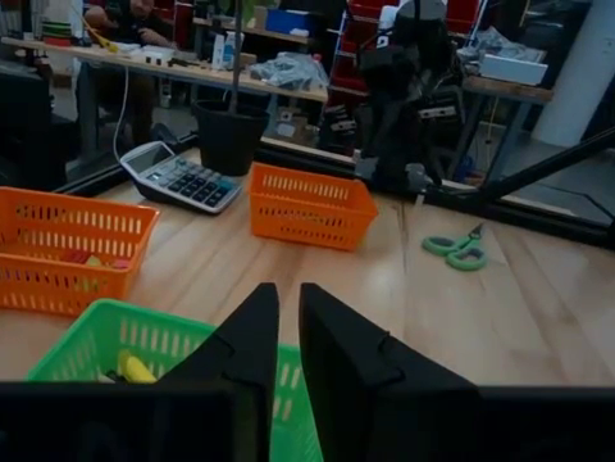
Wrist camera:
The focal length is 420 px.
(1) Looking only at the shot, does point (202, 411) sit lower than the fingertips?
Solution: yes
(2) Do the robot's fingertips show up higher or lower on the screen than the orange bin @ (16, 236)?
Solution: lower
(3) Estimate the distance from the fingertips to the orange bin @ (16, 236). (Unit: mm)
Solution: roughly 364 mm
